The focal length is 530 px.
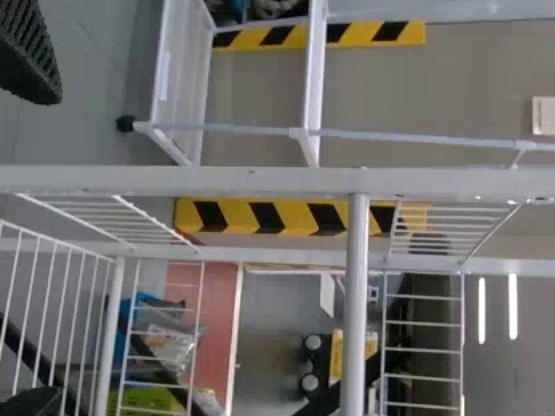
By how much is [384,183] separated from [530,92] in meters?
1.51

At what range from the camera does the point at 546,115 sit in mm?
1564

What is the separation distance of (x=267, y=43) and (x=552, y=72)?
0.91 m

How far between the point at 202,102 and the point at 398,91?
2.119ft

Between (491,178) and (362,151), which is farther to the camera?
(362,151)

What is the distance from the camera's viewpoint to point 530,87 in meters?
1.60

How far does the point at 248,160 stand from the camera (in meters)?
1.72

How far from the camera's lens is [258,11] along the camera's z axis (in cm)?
191.0

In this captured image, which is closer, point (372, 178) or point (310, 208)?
point (372, 178)

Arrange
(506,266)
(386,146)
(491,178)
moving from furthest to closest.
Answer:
1. (386,146)
2. (506,266)
3. (491,178)

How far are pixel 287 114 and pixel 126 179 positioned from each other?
4.762 feet

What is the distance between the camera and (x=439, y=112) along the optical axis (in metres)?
1.64

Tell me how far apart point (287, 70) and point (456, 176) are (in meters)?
1.56

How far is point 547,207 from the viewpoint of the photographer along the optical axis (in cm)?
148.8

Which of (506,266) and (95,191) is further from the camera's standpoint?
(506,266)

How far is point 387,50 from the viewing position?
5.708 ft

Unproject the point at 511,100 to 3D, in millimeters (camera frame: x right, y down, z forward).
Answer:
(707, -323, 1603)

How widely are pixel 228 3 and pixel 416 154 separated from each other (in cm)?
90.3

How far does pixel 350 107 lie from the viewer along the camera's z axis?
170.8 centimetres

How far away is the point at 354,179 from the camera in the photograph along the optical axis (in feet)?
1.00

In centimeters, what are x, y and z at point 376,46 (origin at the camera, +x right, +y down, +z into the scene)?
(32.6, -52.9, 175.5)

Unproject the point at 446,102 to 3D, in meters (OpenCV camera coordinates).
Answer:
(0.522, -0.326, 1.645)

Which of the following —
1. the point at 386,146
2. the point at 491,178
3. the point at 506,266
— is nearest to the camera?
the point at 491,178
